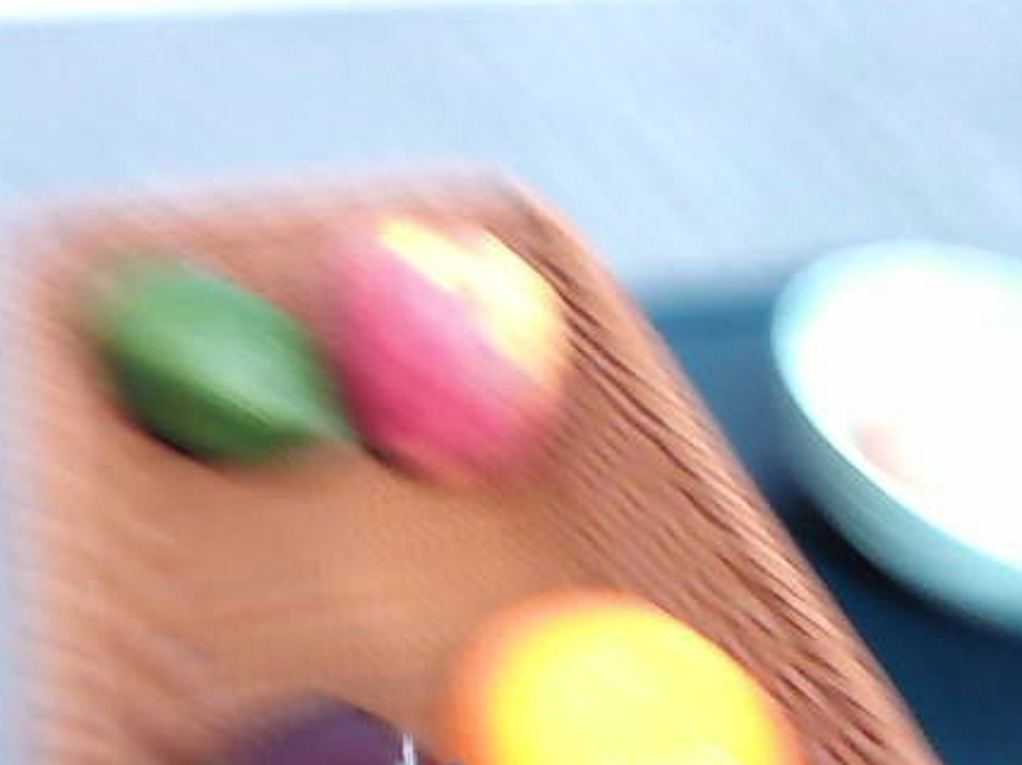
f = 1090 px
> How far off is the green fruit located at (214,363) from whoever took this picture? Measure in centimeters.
34.2 cm.
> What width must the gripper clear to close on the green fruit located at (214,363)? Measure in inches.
2.2 in.
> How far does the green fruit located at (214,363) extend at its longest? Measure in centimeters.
10.2 cm.
